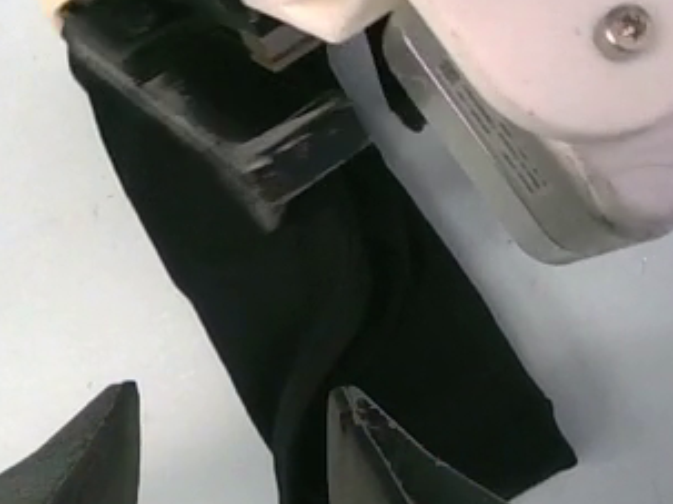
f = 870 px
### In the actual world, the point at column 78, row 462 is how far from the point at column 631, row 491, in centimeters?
Measured point to point, the point at column 78, row 462 and the point at column 631, row 491 are 20.1 centimeters apart.

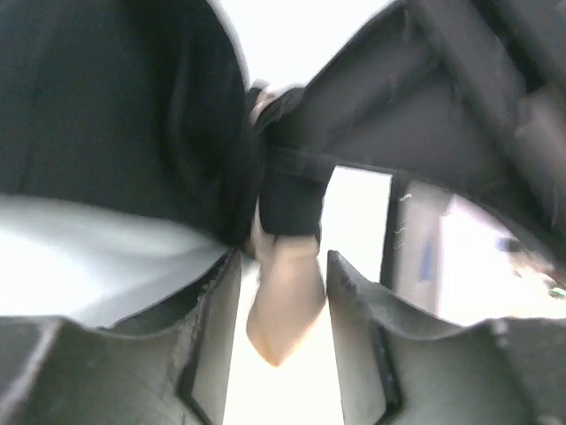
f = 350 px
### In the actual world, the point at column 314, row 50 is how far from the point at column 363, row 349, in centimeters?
Measured point to point, the point at column 314, row 50 and the point at column 363, row 349 are 18.7 centimeters apart.

